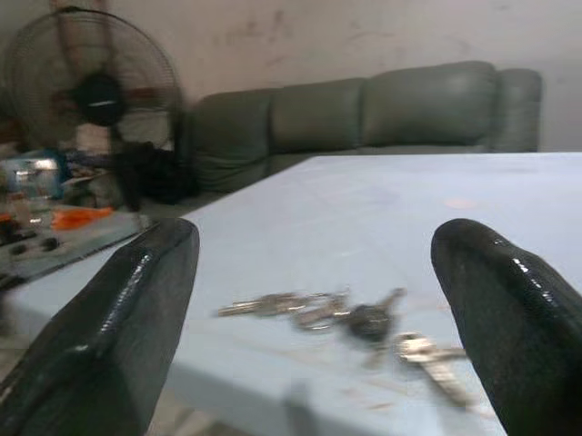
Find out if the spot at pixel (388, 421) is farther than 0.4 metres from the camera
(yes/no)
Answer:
no
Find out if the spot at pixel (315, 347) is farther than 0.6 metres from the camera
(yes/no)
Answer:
no
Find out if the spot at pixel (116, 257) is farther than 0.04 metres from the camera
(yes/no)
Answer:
yes
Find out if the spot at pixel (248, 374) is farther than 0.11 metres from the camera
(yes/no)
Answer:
yes
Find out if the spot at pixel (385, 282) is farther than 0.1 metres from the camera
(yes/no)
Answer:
yes
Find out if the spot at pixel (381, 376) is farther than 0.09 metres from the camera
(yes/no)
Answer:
yes
